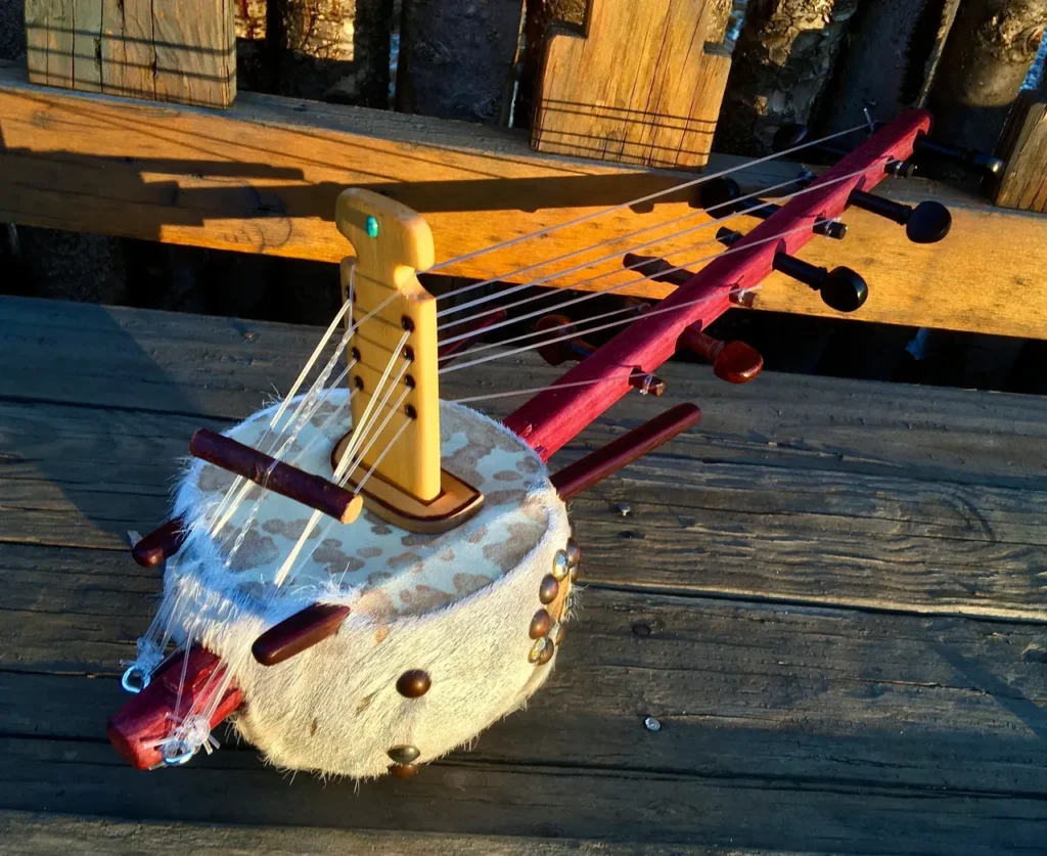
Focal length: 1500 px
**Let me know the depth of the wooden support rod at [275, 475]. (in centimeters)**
Around 68.7 cm.

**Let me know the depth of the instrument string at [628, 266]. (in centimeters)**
Around 88.5 cm.

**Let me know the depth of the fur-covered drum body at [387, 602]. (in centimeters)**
Around 69.7 cm.

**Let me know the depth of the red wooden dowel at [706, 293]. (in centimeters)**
Around 86.6 cm.

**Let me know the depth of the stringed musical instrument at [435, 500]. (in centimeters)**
Around 74.4 cm.

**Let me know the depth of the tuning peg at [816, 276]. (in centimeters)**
Around 84.3 cm.

